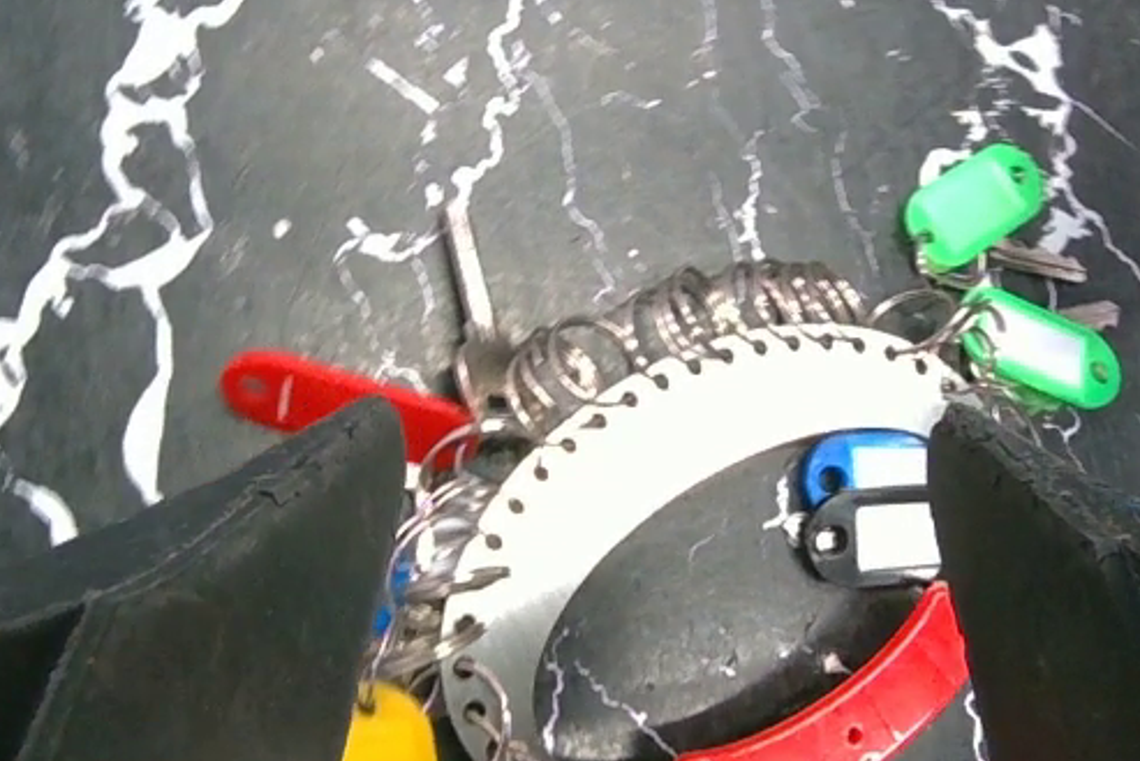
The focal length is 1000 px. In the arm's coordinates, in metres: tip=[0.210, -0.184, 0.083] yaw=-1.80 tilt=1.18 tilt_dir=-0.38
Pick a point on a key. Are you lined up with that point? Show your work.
Key: at (482, 359)
Where the gripper would land if lowered straight down: (571, 463)
Gap right in the image ~ -0.017 m
Gap up in the image ~ 0.021 m
Image right, in the arm's axes = (cos(yaw), sin(yaw)) = (cos(-1.80), sin(-1.80)) = (-0.227, -0.974)
Image up, in the arm's axes = (-sin(yaw), cos(yaw)) = (0.974, -0.227)
Move = gap right * image right + gap up * image up = -0.017 * (-0.227, -0.974) + 0.021 * (0.974, -0.227) = (0.024, 0.012) m
Goal = tip + move = (0.210, -0.184) + (0.024, 0.012) = (0.234, -0.172) m
Length of the move = sqrt(0.024**2 + 0.012**2) = 0.027 m
Lined up (within 0.02 m)? 0.027 >= 0.02, so no
